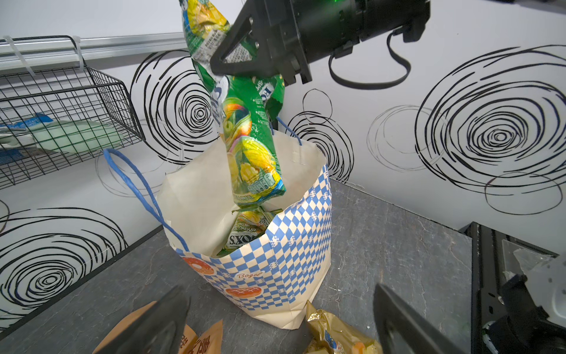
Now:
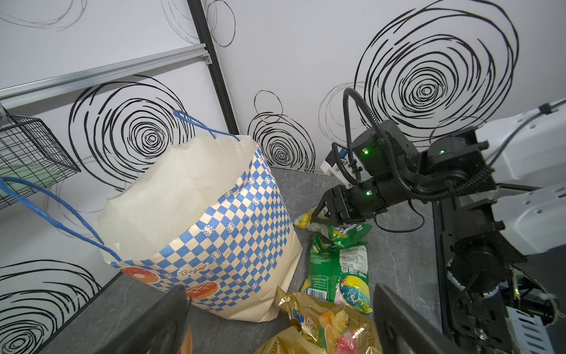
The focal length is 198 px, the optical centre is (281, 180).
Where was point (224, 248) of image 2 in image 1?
[281, 260]
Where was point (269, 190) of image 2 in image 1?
[325, 206]
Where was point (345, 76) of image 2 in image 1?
[413, 98]
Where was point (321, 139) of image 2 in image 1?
[364, 154]
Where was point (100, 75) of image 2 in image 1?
[167, 41]
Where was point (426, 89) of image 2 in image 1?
[501, 135]
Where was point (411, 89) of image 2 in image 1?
[483, 130]
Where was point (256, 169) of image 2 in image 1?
[319, 183]
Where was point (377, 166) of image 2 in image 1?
moved
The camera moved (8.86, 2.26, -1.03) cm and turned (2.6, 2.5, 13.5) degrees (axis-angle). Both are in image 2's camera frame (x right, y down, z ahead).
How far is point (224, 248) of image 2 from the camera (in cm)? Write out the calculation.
Match in image 1: (281, 260)
Lens distortion: small
Without the rotation = (281, 260) rotated by (-2.6, -2.5, -13.5) degrees = (292, 269)
Parallax in x = 292 − 224 = 68 px
Pixels from centre = 292 − 281 = 11 px
Depth = (focal length × move right − pixels from centre × move ahead) / parallax = (198 × 8.86 − 11 × (-1.03)) / 68 = (1754.28 − (-11.33)) / 68 = 1765.61 / 68 = 26.0 cm
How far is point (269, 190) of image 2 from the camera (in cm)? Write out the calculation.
Match in image 1: (325, 206)
Lens distortion: small
Without the rotation = (325, 206) rotated by (-2.6, -2.5, -13.5) degrees = (322, 205)
Parallax in x = 322 − 269 = 53 px
Pixels from centre = 322 − 281 = 41 px
Depth = (focal length × move right − pixels from centre × move ahead) / parallax = (198 × 8.86 − 41 × (-1.03)) / 53 = (1754.28 − (-42.23)) / 53 = 1796.51 / 53 = 33.9 cm
